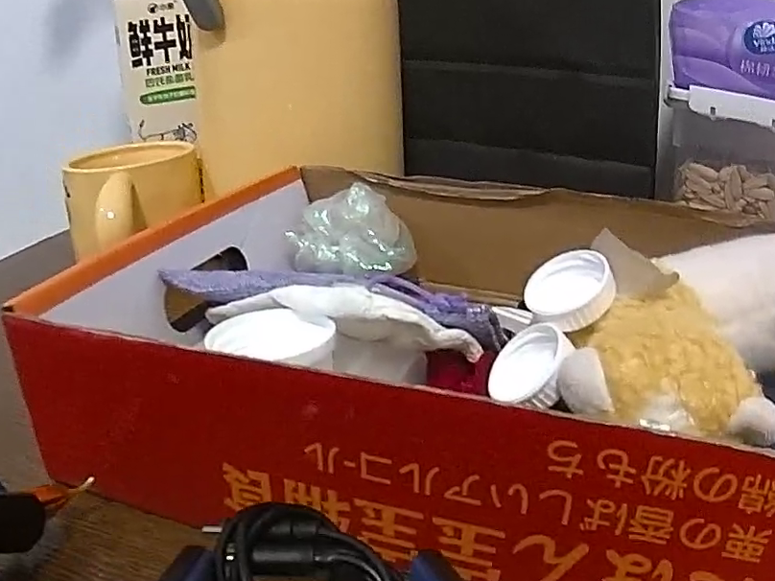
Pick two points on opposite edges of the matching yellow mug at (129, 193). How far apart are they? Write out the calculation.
Real span ~ 9.3 cm
Edges: (67, 210), (201, 174)
Span in the image = sqrt((201 - 67)**2 + (210 - 174)**2) = 139 px
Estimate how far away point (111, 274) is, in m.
0.27
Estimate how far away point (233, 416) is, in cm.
19.5
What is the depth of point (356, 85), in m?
0.41
